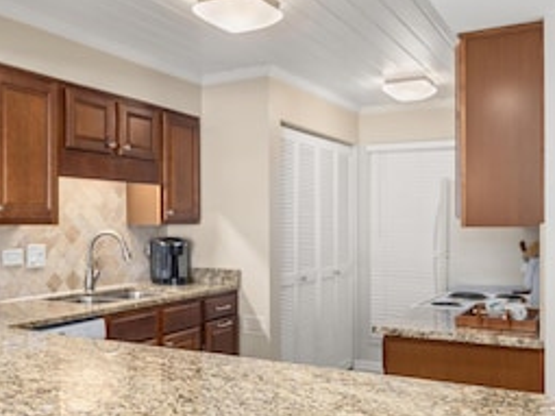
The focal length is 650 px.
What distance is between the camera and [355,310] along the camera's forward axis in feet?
19.9

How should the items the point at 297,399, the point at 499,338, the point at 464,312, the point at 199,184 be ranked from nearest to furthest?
the point at 297,399 < the point at 499,338 < the point at 464,312 < the point at 199,184

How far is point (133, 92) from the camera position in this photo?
14.1 ft

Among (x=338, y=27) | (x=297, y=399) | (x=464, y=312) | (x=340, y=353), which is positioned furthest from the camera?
(x=340, y=353)

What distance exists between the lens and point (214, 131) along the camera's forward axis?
191 inches

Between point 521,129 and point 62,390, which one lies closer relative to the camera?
point 62,390

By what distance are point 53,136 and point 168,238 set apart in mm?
1311

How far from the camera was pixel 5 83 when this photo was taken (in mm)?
3278

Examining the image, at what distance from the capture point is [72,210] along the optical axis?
4.01 meters

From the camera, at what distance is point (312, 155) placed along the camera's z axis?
5.35 m

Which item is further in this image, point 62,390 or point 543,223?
point 543,223

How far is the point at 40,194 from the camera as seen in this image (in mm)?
3387

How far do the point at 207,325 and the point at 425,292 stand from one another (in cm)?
239

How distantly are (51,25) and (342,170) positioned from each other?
298 cm

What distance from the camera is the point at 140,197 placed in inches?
174

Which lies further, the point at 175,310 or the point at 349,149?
the point at 349,149

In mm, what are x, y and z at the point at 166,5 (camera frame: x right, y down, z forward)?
(-570, -1007, 3477)

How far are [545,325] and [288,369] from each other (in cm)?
122

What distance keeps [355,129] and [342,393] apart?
4.87 meters

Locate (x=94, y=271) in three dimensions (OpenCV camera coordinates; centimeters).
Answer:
(-115, 41, 406)

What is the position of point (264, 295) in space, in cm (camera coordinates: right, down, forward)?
(-10, 62, 453)

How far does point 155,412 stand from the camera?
1.34 m

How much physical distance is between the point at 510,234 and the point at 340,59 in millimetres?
2165
